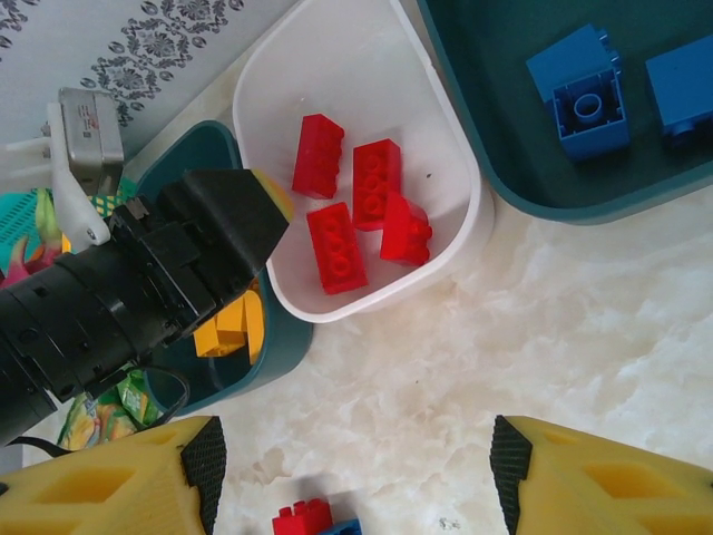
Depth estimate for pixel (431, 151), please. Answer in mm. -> 328
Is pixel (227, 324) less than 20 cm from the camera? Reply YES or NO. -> NO
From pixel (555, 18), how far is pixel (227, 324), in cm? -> 33.9
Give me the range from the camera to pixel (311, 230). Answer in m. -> 0.348
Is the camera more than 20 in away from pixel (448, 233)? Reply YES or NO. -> NO
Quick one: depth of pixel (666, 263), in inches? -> 9.4
